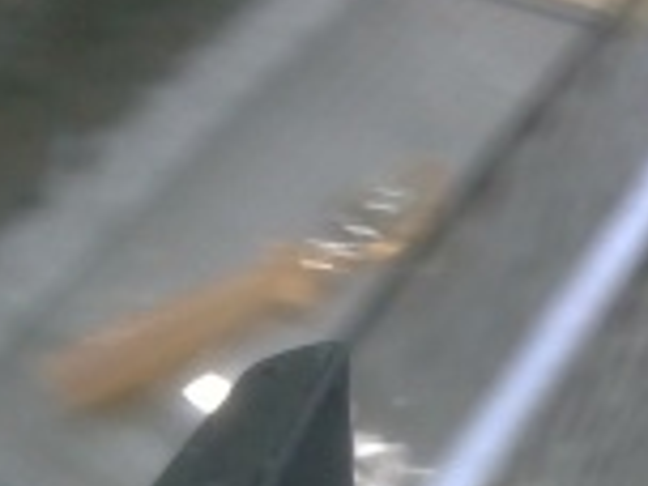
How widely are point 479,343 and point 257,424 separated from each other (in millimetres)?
162

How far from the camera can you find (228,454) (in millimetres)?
77

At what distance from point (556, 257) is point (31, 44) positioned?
0.830ft

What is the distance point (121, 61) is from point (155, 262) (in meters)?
0.107

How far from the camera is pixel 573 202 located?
0.253m

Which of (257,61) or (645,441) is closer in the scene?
(645,441)

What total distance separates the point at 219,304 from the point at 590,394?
14.1 centimetres

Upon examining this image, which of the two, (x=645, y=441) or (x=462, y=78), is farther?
(x=462, y=78)

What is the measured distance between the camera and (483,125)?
0.323 meters

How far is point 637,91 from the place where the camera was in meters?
0.263

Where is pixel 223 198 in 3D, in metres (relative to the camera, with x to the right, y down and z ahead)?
(-0.032, -0.014, 0.332)

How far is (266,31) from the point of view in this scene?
0.383 m

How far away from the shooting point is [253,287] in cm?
29.4

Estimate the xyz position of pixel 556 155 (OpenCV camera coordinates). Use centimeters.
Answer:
(5.9, -2.3, 23.4)

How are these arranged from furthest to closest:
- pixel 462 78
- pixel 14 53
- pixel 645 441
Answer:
pixel 14 53 > pixel 462 78 > pixel 645 441

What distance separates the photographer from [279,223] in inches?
12.53

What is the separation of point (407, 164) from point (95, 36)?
0.512 feet

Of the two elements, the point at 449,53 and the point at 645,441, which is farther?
the point at 449,53

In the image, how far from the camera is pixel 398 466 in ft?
0.737

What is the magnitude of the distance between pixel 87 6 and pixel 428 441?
0.270 m

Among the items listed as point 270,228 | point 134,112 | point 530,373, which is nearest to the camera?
point 530,373

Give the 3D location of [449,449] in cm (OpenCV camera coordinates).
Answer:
(3.4, 5.5, 24.5)

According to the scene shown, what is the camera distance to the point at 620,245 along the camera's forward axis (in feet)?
0.912
